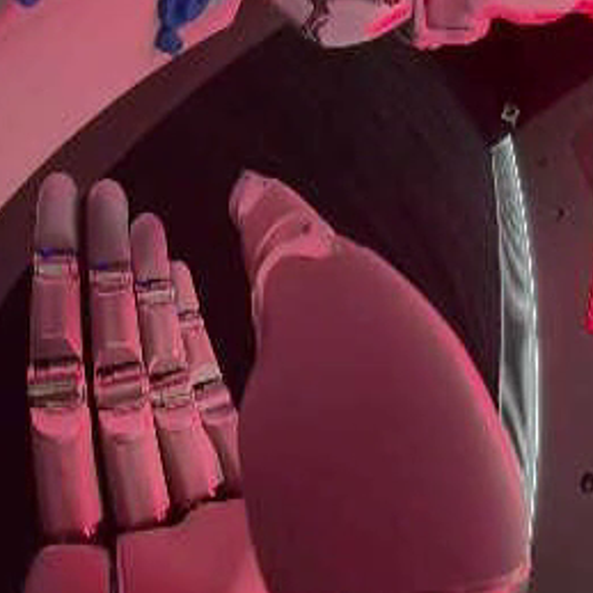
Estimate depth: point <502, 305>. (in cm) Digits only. 203.0
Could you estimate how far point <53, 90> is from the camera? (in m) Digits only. 0.145
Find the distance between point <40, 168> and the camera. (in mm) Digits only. 179
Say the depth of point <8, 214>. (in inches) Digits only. 6.6
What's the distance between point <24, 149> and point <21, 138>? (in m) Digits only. 0.010
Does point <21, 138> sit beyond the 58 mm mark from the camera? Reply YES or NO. YES.
